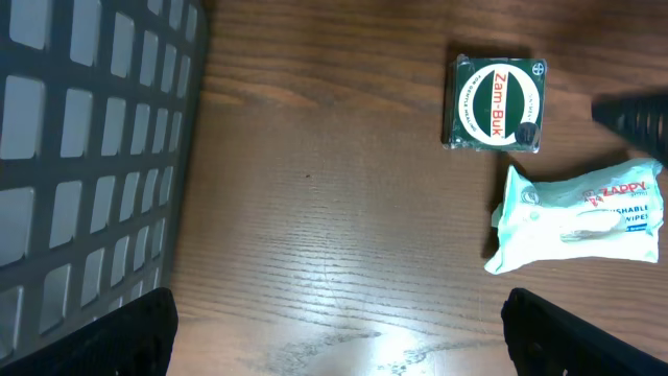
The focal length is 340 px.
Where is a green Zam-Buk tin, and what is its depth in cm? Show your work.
Pixel: (495, 92)
Endpoints: (446, 101), (543, 106)
Apparent size = √((543 - 446)² + (106 - 101)²) = 97 px
Real size ≈ 6.5 cm
Depth = focal length × real size / apparent size = 340 × 6.5 / 97 = 22.8 cm
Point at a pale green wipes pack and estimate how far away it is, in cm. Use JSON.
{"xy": [590, 215], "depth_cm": 22.5}
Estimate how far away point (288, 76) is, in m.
0.26
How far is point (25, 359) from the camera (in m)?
0.06
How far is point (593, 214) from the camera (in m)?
0.23
